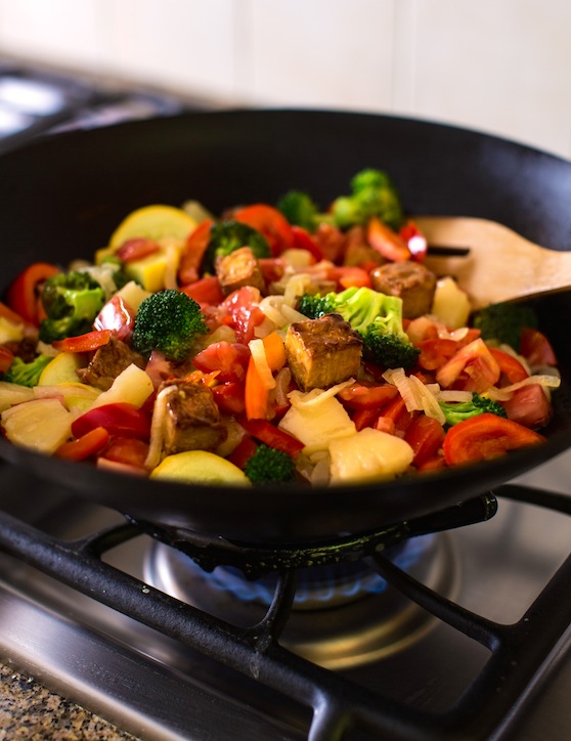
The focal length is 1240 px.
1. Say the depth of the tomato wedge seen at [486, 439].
Around 50.1 centimeters
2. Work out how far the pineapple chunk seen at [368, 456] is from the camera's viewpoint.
Around 47.6 centimeters
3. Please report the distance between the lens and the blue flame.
Around 53.0 centimeters
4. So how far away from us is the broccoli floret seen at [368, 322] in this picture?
Around 55.1 centimeters
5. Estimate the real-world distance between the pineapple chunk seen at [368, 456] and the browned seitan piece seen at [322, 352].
Around 5.0 centimeters
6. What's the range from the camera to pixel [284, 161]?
Around 68.4 centimeters
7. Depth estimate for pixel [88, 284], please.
Around 59.0 centimeters
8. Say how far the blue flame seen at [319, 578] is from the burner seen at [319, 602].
Around 1.2 centimeters
